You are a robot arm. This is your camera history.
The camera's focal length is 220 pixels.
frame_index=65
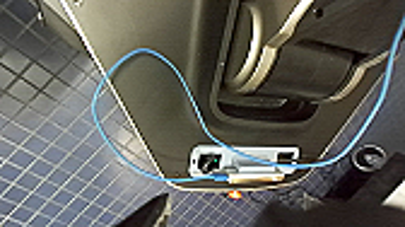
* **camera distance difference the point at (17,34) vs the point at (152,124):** 18 centimetres
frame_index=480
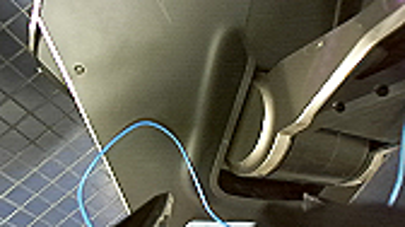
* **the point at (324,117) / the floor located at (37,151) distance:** 61 centimetres
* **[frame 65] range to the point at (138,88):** 29 centimetres
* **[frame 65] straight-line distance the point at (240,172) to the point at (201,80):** 16 centimetres
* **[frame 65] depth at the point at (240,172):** 35 centimetres
